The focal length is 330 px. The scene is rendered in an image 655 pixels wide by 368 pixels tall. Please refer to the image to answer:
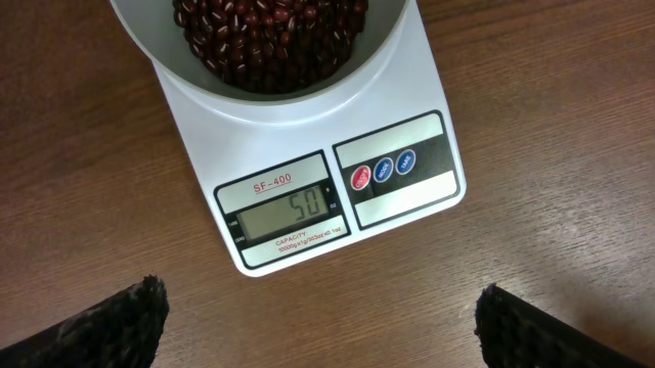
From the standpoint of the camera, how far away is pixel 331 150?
19.6 centimetres

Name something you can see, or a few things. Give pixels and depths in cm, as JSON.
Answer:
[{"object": "scale", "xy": [306, 138], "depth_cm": 19.3}]

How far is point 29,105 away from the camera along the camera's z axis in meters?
0.204

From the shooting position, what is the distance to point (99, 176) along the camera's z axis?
0.688 ft

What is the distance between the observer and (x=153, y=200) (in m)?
0.213

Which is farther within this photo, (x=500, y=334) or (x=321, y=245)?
(x=321, y=245)

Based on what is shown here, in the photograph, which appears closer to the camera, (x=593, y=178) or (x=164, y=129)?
(x=164, y=129)

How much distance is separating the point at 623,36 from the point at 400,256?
0.704ft

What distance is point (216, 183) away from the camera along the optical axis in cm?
19.2

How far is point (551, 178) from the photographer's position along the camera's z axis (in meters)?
0.229

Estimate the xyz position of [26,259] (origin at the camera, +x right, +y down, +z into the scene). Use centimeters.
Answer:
(-19.3, 4.8, 21.1)

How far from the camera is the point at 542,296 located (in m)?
0.235

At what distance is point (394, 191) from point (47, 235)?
0.222 m

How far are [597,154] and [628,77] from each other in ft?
0.188

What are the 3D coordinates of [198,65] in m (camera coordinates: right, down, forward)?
(-0.062, -0.057, 0.158)

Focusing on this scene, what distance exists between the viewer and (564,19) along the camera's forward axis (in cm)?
22.2

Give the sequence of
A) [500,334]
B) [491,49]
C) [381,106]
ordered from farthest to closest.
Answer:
1. [491,49]
2. [381,106]
3. [500,334]

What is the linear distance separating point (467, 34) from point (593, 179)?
0.444ft
